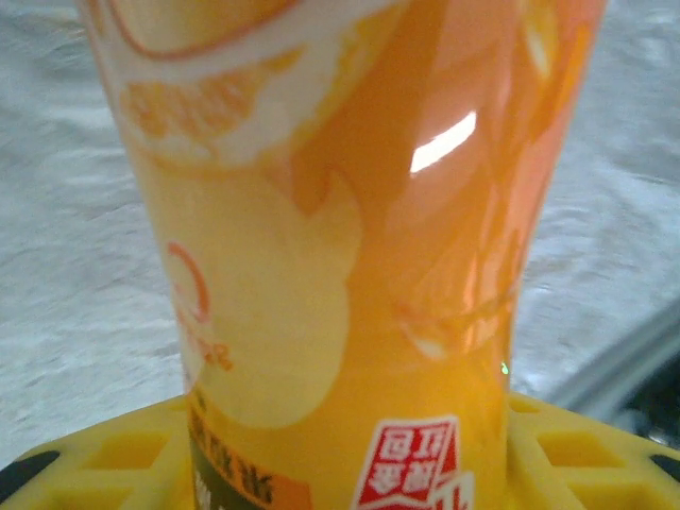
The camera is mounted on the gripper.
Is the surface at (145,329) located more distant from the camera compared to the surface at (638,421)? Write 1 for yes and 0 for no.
0
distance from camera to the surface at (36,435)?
150 mm
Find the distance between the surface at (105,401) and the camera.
159 mm
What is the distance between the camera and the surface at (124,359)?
162 mm
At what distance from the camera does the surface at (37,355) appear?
149 mm
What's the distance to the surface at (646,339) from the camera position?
339 mm
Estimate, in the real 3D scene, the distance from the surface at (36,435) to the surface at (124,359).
38 mm
